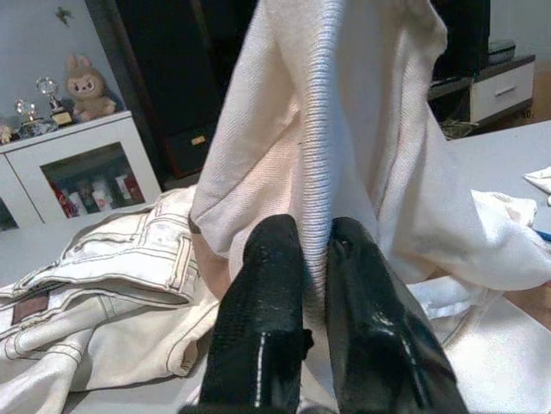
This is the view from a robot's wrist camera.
is the point at (510,271) nearer to camera compared to the point at (145,208) -> yes
Checking: how far is the point at (442,256) from my camera right now (m)? -> around 0.161 metres
Distance between the point at (171,373) and the point at (68,181) please
In m, please. -> around 1.035 metres
Calculate the distance from the point at (145,208) to the point at (269,24). In m, please. -> around 0.342 metres
How far is the point at (510,271) away from the point at (442,256) (m)? -> around 0.038 metres
which is deeper the point at (269,24) or the point at (171,373) -> the point at (171,373)
Depth reading at the point at (68,181) (m)? -> around 1.109 metres
Tell me if the point at (99,79) is beyond 2 metres from the camera. -> no
